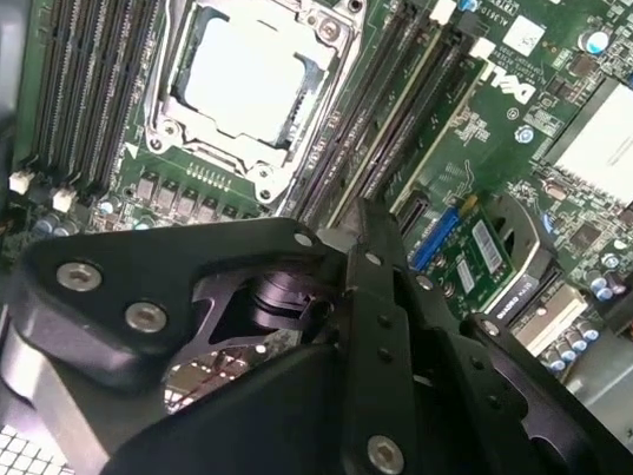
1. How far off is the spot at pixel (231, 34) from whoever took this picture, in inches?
7.5 in.
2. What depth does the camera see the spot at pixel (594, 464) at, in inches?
About 3.4 in from the camera.
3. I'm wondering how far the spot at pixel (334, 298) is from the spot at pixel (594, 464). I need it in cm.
Estimated: 6.6 cm.
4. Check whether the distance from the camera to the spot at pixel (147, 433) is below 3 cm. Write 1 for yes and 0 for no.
0
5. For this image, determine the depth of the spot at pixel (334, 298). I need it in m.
0.119 m.
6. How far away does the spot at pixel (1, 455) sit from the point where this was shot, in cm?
That's 19.9 cm.
